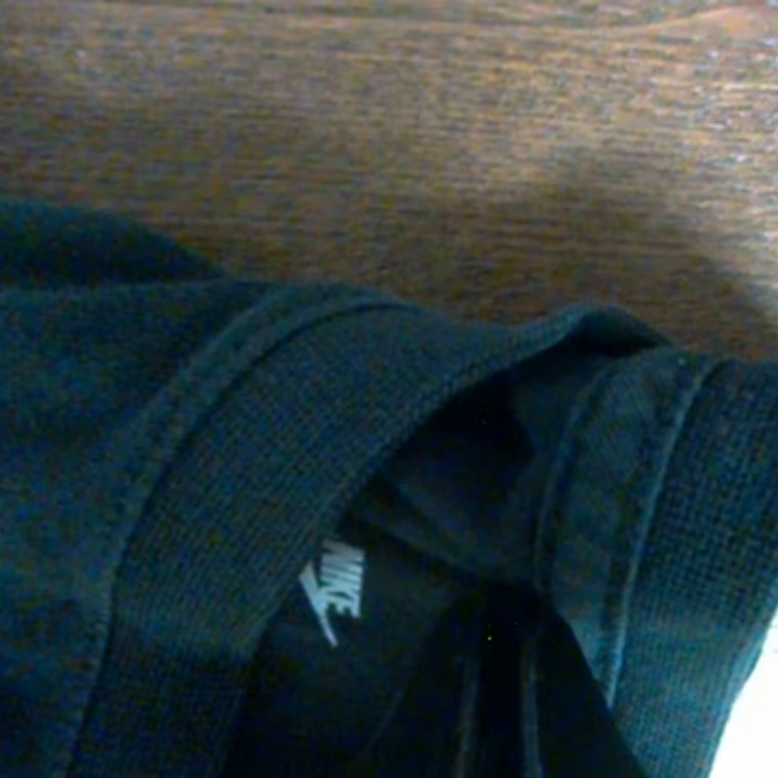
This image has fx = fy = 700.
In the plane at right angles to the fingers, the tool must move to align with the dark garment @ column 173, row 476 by 3.5cm to the left and 2.9cm up.
